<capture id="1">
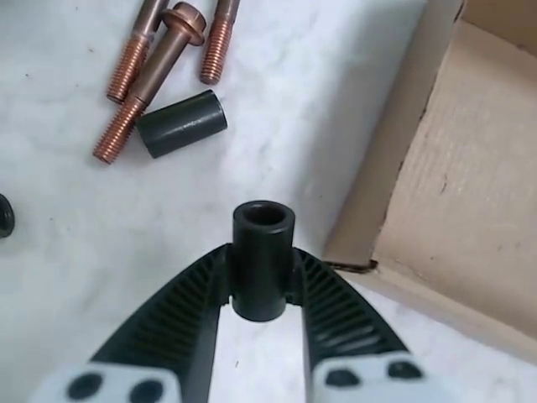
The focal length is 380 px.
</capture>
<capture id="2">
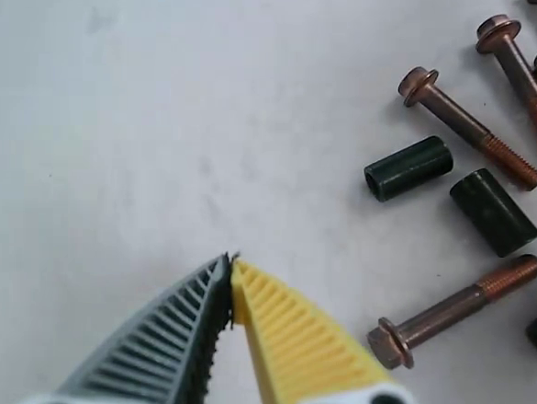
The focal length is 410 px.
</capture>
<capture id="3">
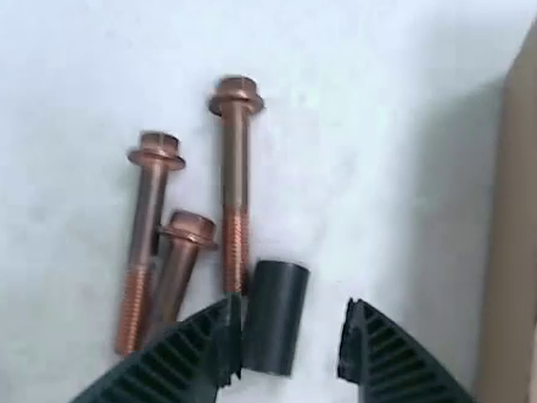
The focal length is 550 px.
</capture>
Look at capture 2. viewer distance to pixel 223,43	251 millimeters
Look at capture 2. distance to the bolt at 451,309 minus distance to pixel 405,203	-29 millimeters
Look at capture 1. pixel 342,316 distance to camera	96 millimeters
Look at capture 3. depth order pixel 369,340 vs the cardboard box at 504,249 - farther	The cardboard box at 504,249
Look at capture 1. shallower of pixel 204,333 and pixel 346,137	Pixel 204,333
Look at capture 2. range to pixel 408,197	194 millimeters
